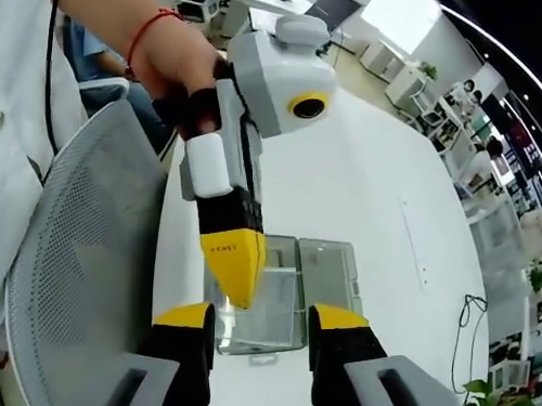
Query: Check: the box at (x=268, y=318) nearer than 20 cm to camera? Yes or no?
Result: No
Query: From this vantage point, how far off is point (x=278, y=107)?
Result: 14.2 cm
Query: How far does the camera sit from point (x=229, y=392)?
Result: 22.2 cm
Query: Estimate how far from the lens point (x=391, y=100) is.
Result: 319.0 cm
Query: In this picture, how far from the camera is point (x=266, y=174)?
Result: 42.0 cm
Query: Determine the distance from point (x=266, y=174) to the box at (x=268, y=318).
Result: 25.0 cm
